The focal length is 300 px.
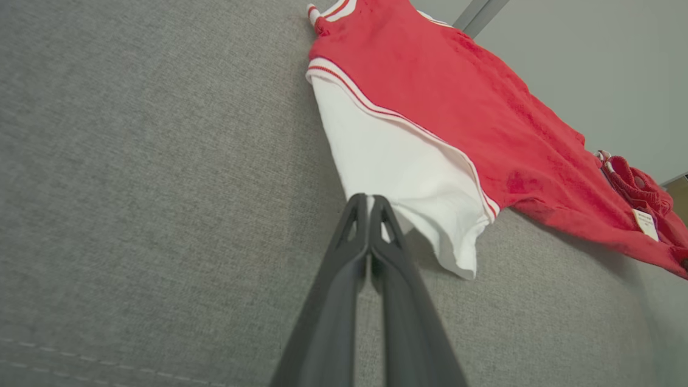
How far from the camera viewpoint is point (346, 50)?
197mm

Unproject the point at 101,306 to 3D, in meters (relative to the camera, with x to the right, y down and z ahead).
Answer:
(-0.079, 0.037, 0.098)

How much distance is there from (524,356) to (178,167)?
0.683 ft

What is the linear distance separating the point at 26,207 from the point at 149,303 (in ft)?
0.165

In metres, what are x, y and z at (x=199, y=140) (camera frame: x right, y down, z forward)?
(-0.062, -0.023, 0.131)

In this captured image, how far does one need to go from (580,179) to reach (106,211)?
1.092ft

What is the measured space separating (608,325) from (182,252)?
30.1cm

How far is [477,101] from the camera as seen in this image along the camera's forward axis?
0.816 ft

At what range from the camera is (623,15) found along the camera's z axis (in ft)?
1.728

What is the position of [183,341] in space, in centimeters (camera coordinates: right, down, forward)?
(-5.6, 5.2, 10.6)

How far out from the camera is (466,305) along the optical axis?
16.3cm

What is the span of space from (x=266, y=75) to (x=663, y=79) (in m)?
0.918

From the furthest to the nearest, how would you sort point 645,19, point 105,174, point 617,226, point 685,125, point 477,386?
point 685,125
point 645,19
point 617,226
point 477,386
point 105,174

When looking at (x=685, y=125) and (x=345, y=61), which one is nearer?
(x=345, y=61)

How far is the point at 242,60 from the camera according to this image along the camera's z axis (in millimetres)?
160

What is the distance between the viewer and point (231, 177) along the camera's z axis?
0.131 m

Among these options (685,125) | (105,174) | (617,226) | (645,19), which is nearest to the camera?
(105,174)

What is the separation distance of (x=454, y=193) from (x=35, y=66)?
0.201m

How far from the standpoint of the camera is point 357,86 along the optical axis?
0.186 m

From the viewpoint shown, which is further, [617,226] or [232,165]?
[617,226]

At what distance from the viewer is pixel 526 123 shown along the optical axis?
0.269m

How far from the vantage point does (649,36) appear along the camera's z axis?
0.546 metres

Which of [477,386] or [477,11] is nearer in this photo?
[477,386]
